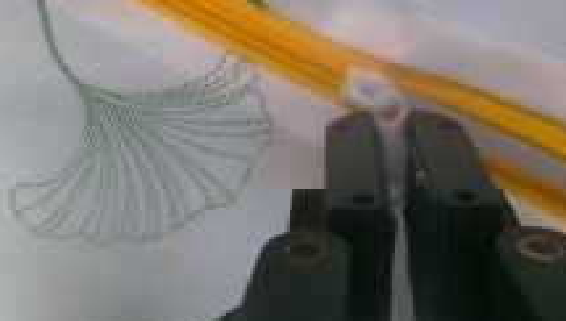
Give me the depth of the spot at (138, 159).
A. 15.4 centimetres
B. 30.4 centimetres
A
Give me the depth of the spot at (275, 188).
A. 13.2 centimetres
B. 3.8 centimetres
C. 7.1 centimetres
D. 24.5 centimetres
A
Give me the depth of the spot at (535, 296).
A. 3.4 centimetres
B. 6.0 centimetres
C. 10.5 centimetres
B
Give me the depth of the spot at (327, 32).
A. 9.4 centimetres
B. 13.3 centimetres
B
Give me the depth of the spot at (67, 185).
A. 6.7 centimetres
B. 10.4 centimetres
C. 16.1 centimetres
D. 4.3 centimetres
C
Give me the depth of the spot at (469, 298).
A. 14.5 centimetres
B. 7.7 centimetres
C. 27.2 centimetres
B
